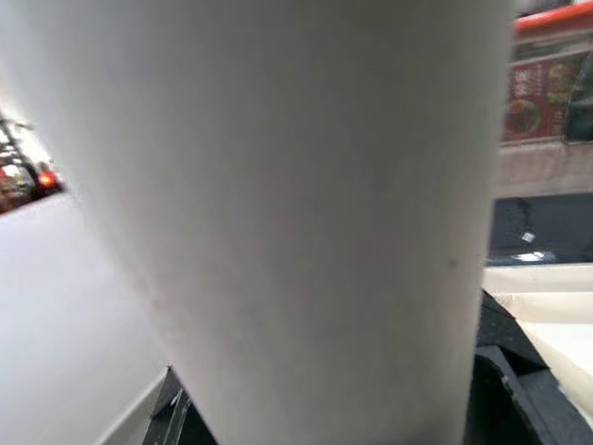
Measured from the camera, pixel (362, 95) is 4.1 cm away.
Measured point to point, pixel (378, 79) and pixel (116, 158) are 3.1 cm apart.
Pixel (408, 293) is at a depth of 5.0 cm.
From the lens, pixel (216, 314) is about 5.1 cm away.
